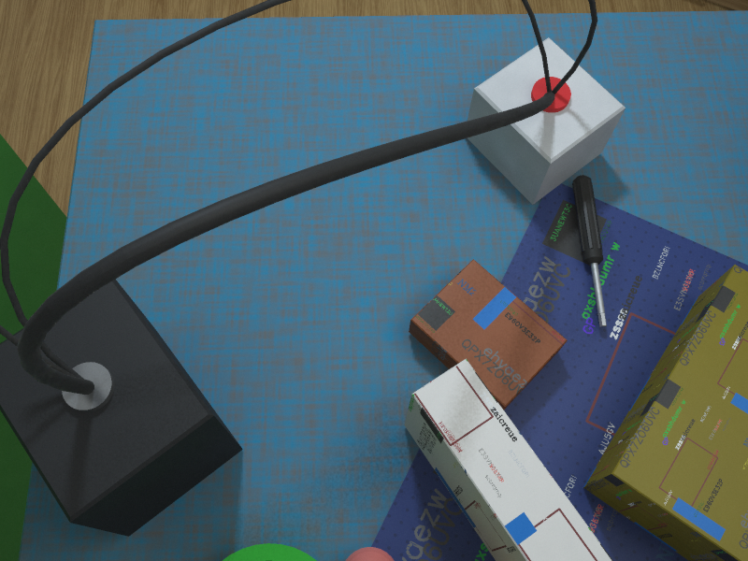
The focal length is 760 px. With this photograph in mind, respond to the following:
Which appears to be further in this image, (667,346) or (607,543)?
(667,346)

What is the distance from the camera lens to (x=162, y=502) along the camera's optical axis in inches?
19.38

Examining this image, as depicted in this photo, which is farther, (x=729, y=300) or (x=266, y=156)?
(x=266, y=156)

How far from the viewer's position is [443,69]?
0.65m

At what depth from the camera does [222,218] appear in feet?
0.88

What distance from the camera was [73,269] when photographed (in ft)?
1.89

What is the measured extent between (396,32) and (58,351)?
40.1cm

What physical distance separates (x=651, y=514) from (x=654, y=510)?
0.035 ft

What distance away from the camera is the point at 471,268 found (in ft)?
1.80

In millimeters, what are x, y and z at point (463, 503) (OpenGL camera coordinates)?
(58, -144, -491)

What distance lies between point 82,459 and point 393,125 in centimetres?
35.8

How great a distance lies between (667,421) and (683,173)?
0.779 feet

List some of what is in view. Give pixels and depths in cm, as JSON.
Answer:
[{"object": "screwdriver", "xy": [590, 236], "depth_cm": 57.3}]

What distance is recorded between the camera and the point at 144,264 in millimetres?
579

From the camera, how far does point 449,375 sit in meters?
0.45

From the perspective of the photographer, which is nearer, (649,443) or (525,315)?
(649,443)

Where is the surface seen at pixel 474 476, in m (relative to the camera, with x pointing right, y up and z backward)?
(0.057, -0.111, -0.429)

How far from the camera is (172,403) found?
1.395ft
